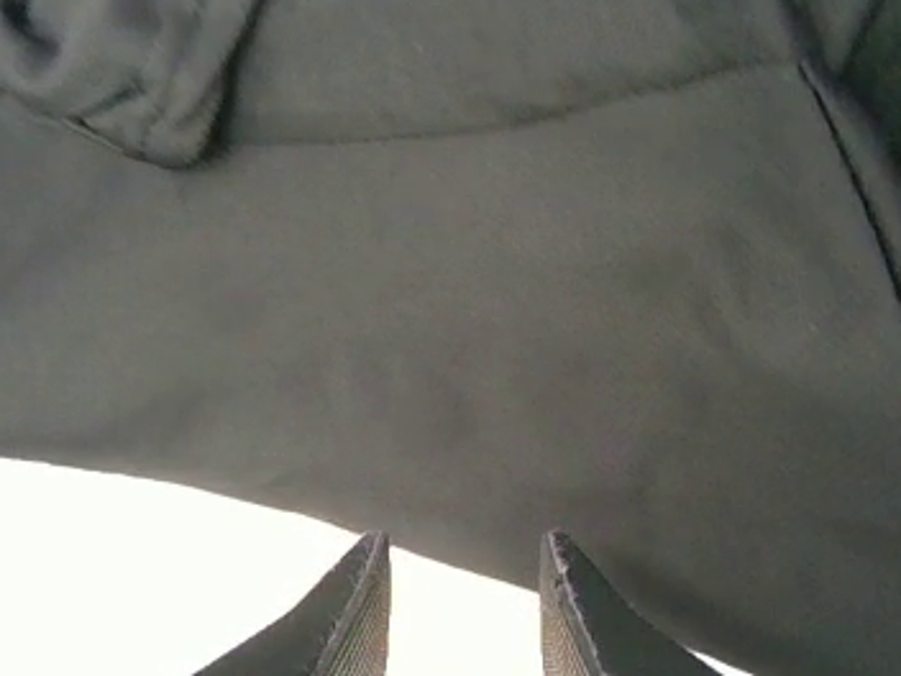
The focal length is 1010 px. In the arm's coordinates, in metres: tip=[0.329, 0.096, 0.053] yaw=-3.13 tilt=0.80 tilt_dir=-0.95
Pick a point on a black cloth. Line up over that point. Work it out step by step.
Black cloth: at (456, 177)
Where the gripper would land: (576, 485)
Offset right in the image ≈ -0.025 m
Offset up in the image ≈ 0.054 m
Image right, in the arm's axes = (cos(yaw), sin(yaw)) = (cos(-3.13), sin(-3.13)) = (-1.000, -0.012)
Image up, in the arm's axes = (-sin(yaw), cos(yaw)) = (0.012, -1.000)
Move = offset right × image right + offset up × image up = -0.025 × (-1.000, -0.012) + 0.054 × (0.012, -1.000) = (0.026, -0.054) m
Target = tip + move = (0.329, 0.096) + (0.026, -0.054) = (0.355, 0.042) m
Length of the move = √(0.026² + (-0.054)²) = 0.060 m
Lined up before moving (within 0.02 m)? 0.060 ≥ 0.02, so no
